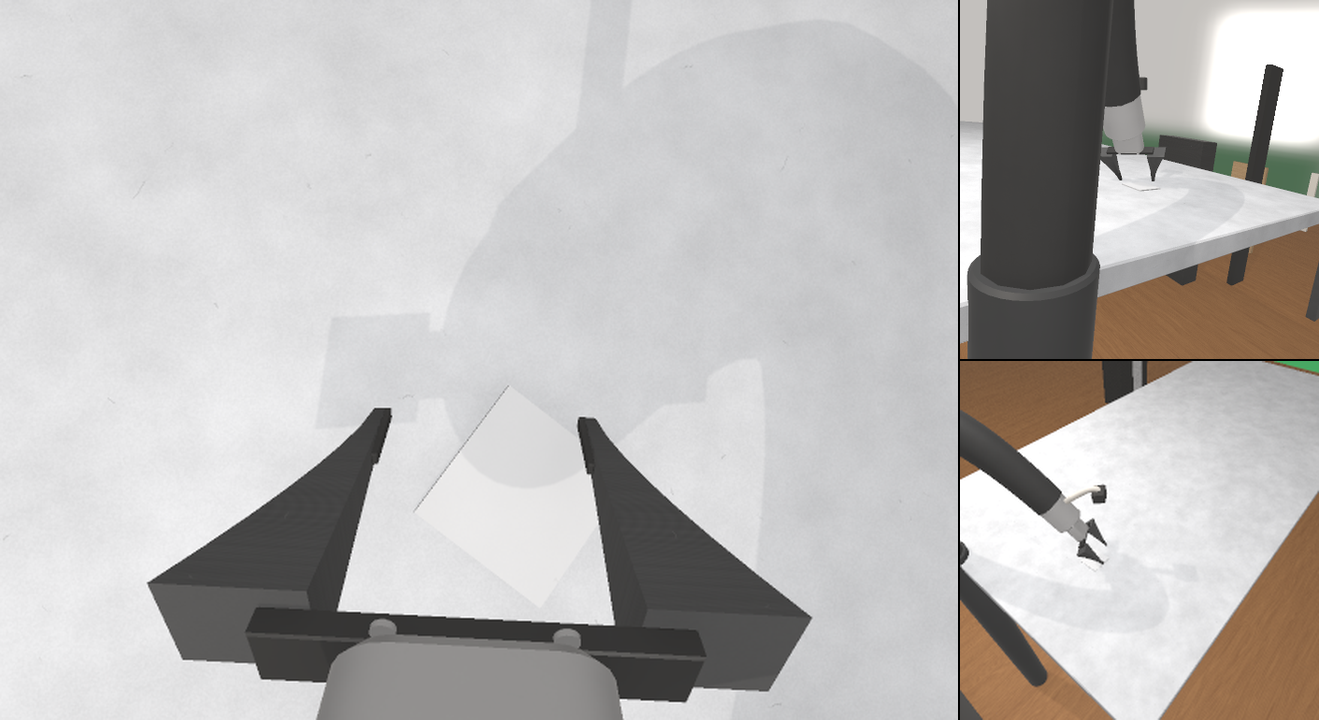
1. Compute the depth of the spot at pixel [279, 477] in camera coordinates.
roughly 0.166m
2. From the camera, how far is the tile seen at [517, 497]?
roughly 0.172m
3. Camera-to-spot at pixel [523, 184] range?
roughly 0.186m
4. What depth would a depth sensor at the camera report for the spot at pixel [342, 250]?
roughly 0.176m
5. Distance between the spot at pixel [489, 38] and the tile seen at [517, 497] please
roughly 0.166m
6. How far away from the viewer does the spot at pixel [772, 258] sit?
roughly 0.194m
